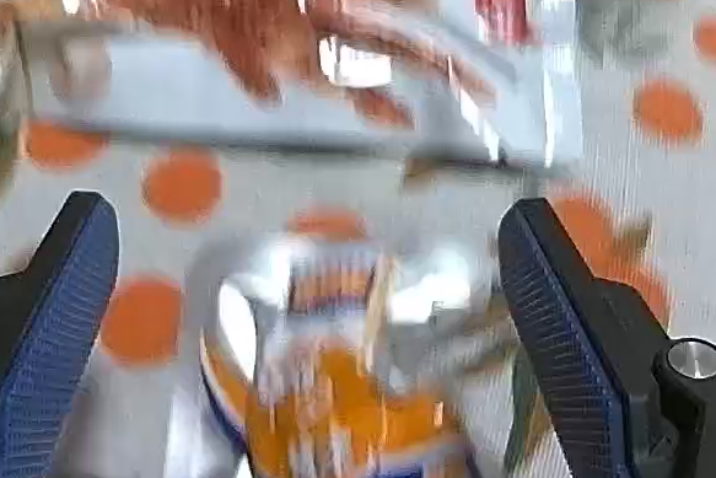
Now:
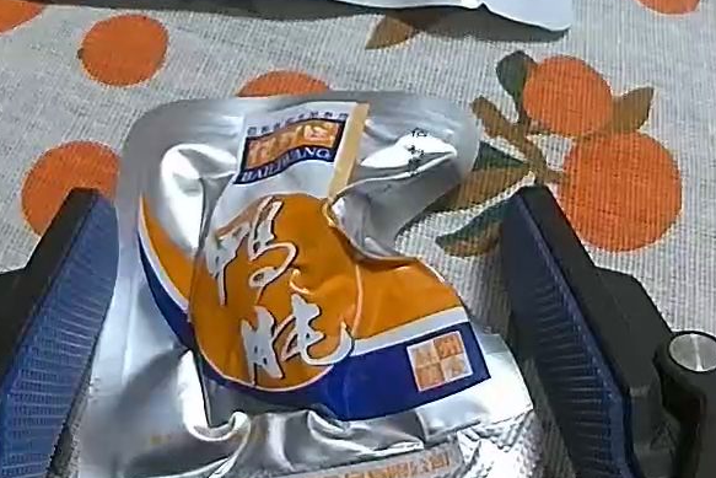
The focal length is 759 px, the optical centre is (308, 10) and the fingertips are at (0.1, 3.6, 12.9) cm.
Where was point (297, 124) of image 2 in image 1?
[335, 271]
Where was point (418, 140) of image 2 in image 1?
[439, 285]
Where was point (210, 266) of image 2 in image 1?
[263, 396]
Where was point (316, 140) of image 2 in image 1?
[351, 289]
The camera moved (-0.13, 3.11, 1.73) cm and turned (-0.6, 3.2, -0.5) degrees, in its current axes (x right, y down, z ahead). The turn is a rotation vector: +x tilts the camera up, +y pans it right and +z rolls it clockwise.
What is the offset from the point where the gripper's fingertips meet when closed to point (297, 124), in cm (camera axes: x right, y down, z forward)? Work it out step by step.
Same point in image 1: (335, 271)
Lens distortion: too large to triangulate
Estimated depth ≈ 13.0 cm
Right of the camera = (x − centre x) × depth ÷ focal length = (297 − 308) × 13.0 ÷ 759 = -0.2 cm
Down from the camera = (y − centre y) × depth ÷ focal length = (124 − 10) × 13.0 ÷ 759 = 2.0 cm
Offset = (right, down, depth) − fingertips = (-0.2, 2.0, 13.0) − (0.1, 3.6, 12.9) = (-0.3, -1.6, 0.1) cm
Between the fingers? maybe
